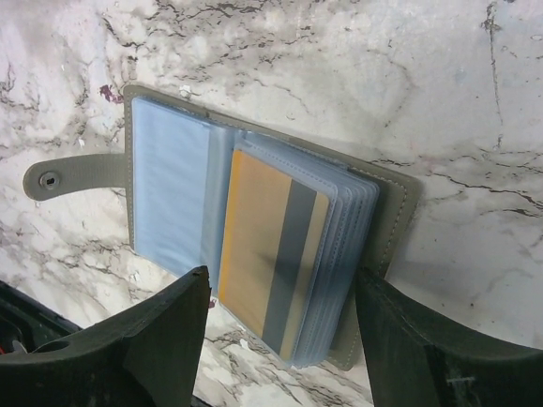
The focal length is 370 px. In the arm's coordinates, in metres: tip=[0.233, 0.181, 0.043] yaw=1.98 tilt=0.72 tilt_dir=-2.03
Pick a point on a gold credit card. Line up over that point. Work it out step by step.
Gold credit card: at (277, 215)
Spot straight below the gripper: (284, 273)
Error right in the picture ≈ -0.004 m
Error up in the picture ≈ 0.024 m
Picture right, in the arm's axes = (cos(yaw), sin(yaw)) = (cos(1.98), sin(1.98)) = (-0.398, 0.917)
Picture up, in the arm's axes = (-sin(yaw), cos(yaw)) = (-0.917, -0.398)
Move = error right * picture right + error up * picture up = -0.004 * (-0.398, 0.917) + 0.024 * (-0.917, -0.398) = (-0.020, -0.013) m
Goal = tip + move = (0.233, 0.181) + (-0.020, -0.013) = (0.213, 0.168) m
Length of the move = sqrt((-0.020)^2 + (-0.013)^2) = 0.024 m
Lined up before moving (within 0.02 m)? 0.024 >= 0.02, so no
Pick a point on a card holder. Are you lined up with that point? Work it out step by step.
Card holder: at (197, 218)
Spot straight below the gripper: (284, 273)
Error right in the picture ≈ -0.062 m
Error up in the picture ≈ 0.011 m
Picture right, in the arm's axes = (cos(yaw), sin(yaw)) = (cos(1.98), sin(1.98)) = (-0.398, 0.917)
Picture up, in the arm's axes = (-sin(yaw), cos(yaw)) = (-0.917, -0.398)
Move = error right * picture right + error up * picture up = -0.062 * (-0.398, 0.917) + 0.011 * (-0.917, -0.398) = (0.015, -0.061) m
Goal = tip + move = (0.233, 0.181) + (0.015, -0.061) = (0.248, 0.120) m
Length of the move = sqrt(0.015^2 + (-0.061)^2) = 0.063 m
Lined up (within 0.02 m)? 0.063 >= 0.02, so no
